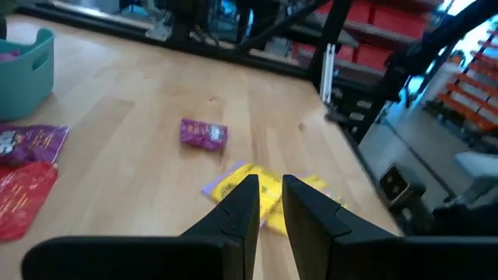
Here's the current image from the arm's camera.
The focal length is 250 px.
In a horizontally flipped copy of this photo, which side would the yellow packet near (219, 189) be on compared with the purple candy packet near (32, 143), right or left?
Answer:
left
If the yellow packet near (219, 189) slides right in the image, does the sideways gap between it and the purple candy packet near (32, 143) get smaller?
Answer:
no
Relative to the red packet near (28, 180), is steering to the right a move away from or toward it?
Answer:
away from
